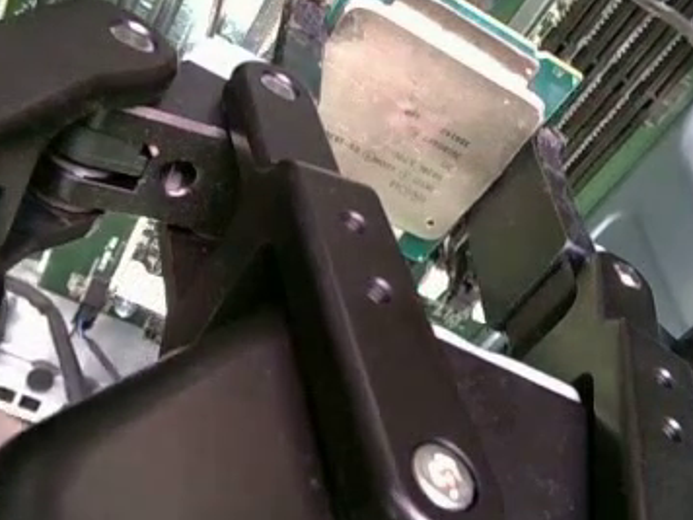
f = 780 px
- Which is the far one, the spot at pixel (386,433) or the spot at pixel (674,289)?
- the spot at pixel (674,289)
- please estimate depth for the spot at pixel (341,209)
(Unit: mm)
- 91 millimetres
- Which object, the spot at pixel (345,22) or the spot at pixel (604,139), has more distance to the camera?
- the spot at pixel (604,139)
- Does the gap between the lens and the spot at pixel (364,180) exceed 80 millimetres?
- yes
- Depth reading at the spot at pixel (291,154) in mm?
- 100 millimetres
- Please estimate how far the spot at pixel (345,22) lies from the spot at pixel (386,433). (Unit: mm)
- 87 millimetres
